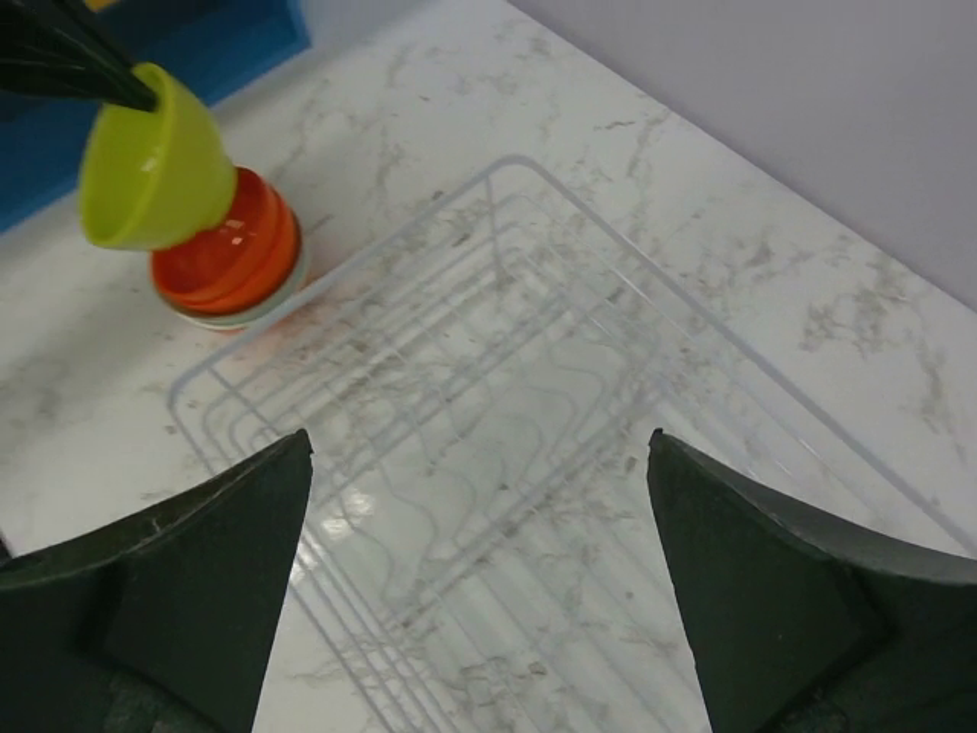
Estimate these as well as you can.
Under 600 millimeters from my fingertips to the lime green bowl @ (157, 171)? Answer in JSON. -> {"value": true}
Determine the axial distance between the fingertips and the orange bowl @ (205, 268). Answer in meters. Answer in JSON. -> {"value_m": 0.245}
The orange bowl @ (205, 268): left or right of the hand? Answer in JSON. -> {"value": "left"}
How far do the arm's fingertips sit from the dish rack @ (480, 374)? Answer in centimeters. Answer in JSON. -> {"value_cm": 34.9}
